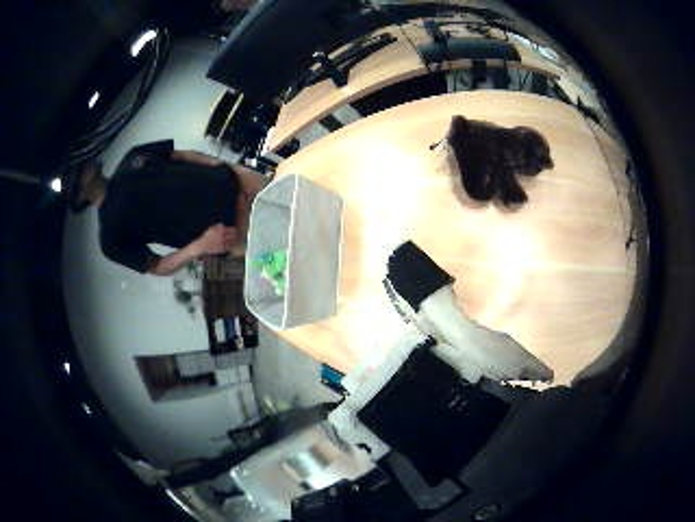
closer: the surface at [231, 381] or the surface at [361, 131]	the surface at [361, 131]
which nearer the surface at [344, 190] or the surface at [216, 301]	the surface at [344, 190]
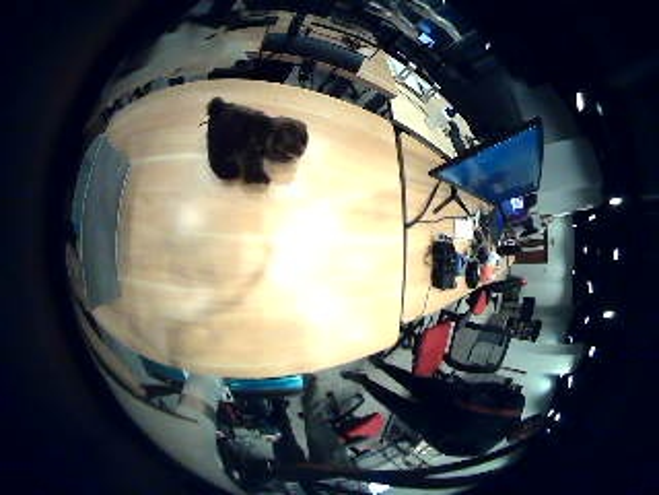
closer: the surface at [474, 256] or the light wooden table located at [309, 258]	the light wooden table located at [309, 258]
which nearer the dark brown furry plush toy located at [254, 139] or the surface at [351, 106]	the dark brown furry plush toy located at [254, 139]
